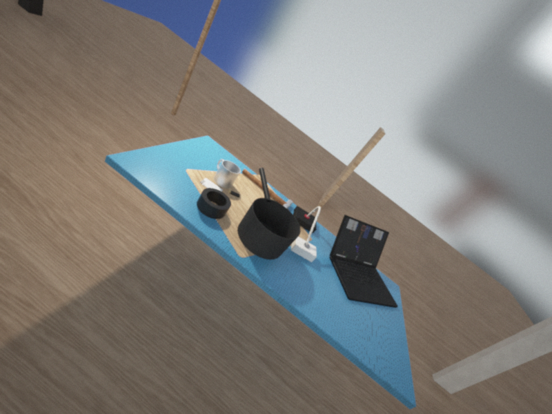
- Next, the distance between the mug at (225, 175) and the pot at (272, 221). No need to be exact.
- About 27 cm
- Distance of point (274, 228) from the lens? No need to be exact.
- About 105 cm
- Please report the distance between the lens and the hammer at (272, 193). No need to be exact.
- About 124 cm
